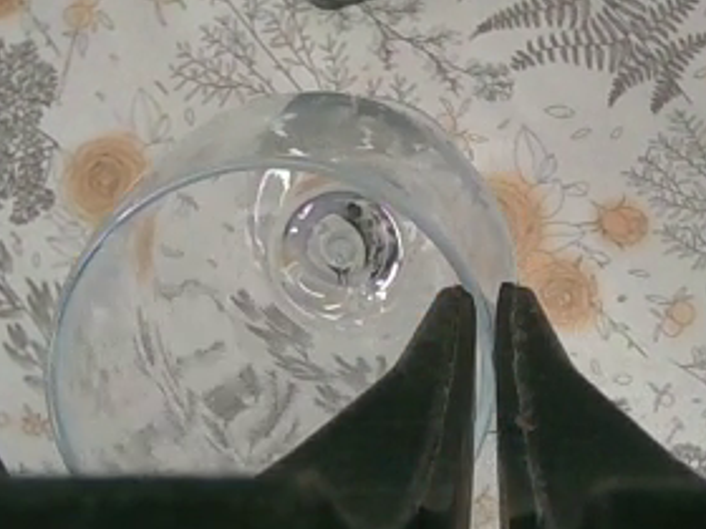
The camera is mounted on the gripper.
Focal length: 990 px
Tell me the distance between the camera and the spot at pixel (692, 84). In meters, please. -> Roughly 0.405 m from the viewpoint.
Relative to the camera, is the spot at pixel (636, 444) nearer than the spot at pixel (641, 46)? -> Yes.
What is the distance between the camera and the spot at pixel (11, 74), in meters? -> It's roughly 0.469 m from the lens.
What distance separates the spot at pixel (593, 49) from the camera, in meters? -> The depth is 0.414 m.
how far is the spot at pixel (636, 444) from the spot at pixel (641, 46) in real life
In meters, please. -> Roughly 0.356 m.
